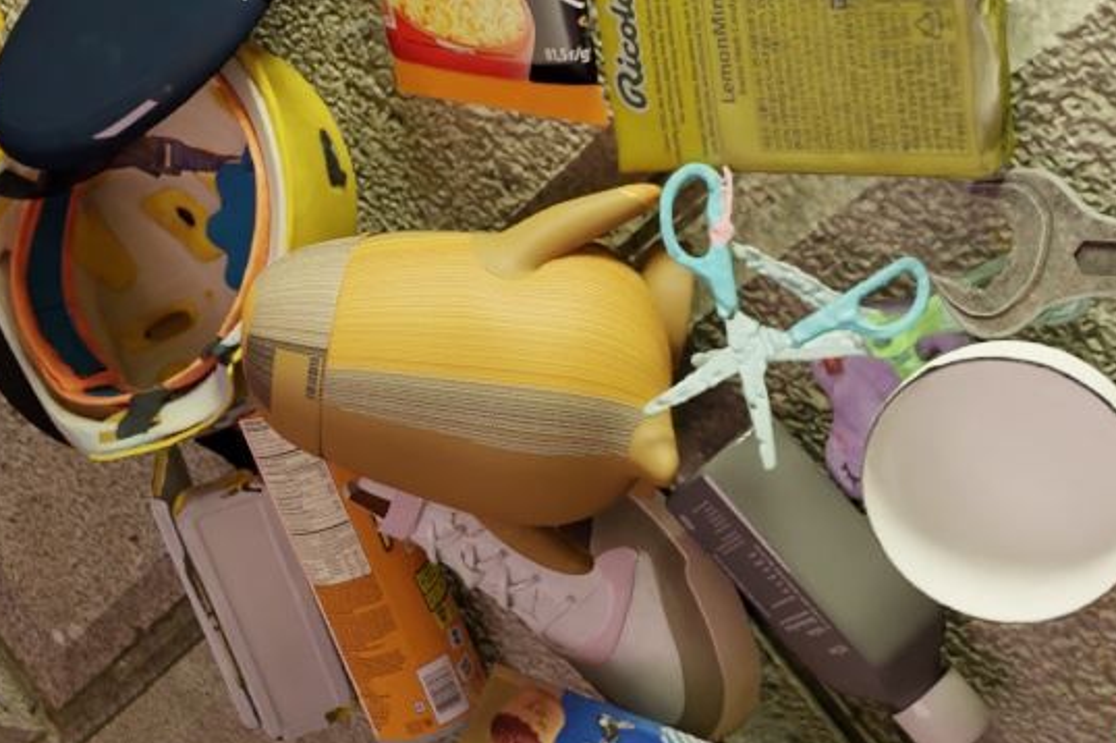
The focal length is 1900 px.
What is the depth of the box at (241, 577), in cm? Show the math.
Edge pixels: (177, 449), (303, 736)
True size across the line of sight ≈ 19.2 cm
Apparent size = sqrt((303 - 177)^2 + (736 - 449)^2) = 313 px
Distance = focal length * true size / apparent size = 1900 * 19.2 / 313 = 116.5 cm
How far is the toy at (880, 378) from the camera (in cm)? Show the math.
Edge pixels: (940, 296), (824, 459)
True size across the line of sight ≈ 8.9 cm
Apparent size = sqrt((940 - 824)^2 + (459 - 296)^2) = 200 px
Distance = focal length * true size / apparent size = 1900 * 8.9 / 200 = 84.5 cm
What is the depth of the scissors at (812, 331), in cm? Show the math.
Edge pixels: (660, 194), (924, 314)
True size across the line of sight ≈ 12.3 cm
Apparent size = sqrt((924 - 660)^2 + (314 - 194)^2) = 290 px
Distance = focal length * true size / apparent size = 1900 * 12.3 / 290 = 80.6 cm
